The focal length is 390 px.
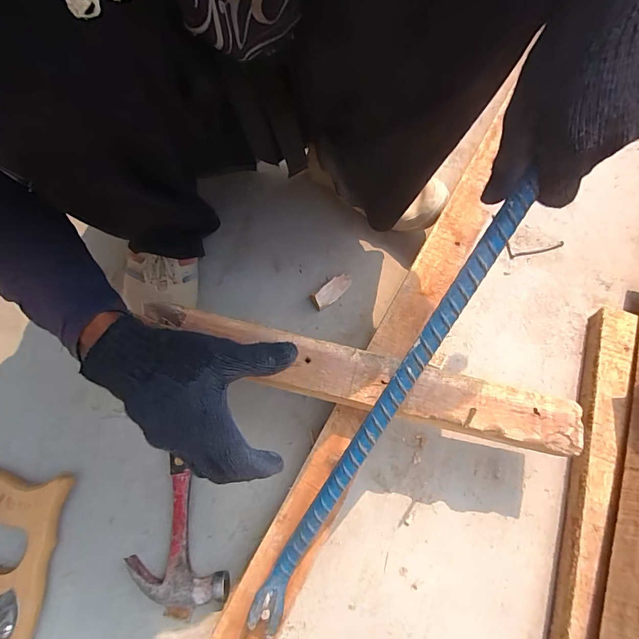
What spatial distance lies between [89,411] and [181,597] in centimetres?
23.2

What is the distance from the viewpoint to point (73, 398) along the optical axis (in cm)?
47.9

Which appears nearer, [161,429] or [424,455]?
[161,429]

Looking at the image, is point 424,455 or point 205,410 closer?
point 205,410

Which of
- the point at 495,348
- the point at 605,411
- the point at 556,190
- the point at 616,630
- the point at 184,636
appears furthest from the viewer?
the point at 495,348

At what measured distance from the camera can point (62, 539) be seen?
414 millimetres

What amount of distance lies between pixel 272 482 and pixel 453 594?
218mm

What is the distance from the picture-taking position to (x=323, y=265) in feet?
1.852

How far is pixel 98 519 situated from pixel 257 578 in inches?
7.58

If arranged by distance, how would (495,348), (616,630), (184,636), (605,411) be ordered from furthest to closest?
(495,348) → (605,411) → (184,636) → (616,630)

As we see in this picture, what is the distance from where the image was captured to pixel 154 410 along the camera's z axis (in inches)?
11.45

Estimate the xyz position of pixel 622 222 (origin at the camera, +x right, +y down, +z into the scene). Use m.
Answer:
(0.462, -0.148, 0.602)

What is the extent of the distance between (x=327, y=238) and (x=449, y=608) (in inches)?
18.36

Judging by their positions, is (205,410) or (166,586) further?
(166,586)

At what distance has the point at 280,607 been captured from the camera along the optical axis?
0.343m

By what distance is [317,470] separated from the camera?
1.303 ft

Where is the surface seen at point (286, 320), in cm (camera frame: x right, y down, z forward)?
(-4.4, 0.1, 52.3)

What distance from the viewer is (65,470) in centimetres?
44.2

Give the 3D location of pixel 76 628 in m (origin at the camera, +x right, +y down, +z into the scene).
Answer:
(-0.242, 0.308, 0.394)

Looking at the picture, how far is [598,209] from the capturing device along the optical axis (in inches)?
23.91

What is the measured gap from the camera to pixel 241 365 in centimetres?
30.6

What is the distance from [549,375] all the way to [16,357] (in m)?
0.677

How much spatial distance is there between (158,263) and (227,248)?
102 millimetres
